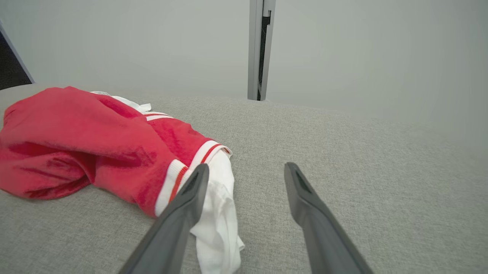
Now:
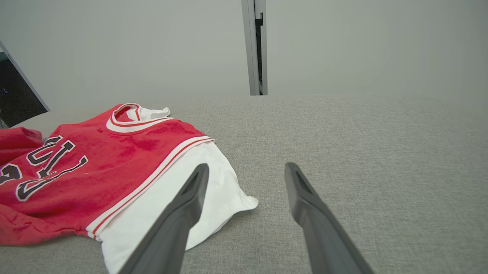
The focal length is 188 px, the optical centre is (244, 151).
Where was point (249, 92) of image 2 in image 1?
[247, 94]
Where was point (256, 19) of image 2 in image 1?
[263, 17]
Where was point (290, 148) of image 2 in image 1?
[273, 174]
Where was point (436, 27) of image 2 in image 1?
[450, 54]
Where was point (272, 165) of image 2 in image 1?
[248, 193]
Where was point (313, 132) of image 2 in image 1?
[304, 156]
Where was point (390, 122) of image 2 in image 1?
[390, 155]
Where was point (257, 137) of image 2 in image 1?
[238, 154]
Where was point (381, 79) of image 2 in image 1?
[385, 100]
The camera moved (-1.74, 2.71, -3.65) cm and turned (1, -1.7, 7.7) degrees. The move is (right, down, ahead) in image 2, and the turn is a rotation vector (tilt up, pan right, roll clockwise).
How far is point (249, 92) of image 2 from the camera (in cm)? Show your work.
In image 1: (247, 94)
Lens distortion: small
With the camera's turn undone = (247, 94) rotated by (-1, 1.7, -7.7) degrees = (245, 97)
Parallax in y = 97 - 92 = 5 px, too small to triangulate
Estimated depth ~ 69.8 cm
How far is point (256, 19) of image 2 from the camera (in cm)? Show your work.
In image 1: (263, 17)
Lens distortion: small
With the camera's turn undone = (263, 17) rotated by (-1, 1.7, -7.7) degrees = (251, 20)
Parallax in x = 251 - 256 = -5 px, too small to triangulate
Estimated depth ~ 57.5 cm
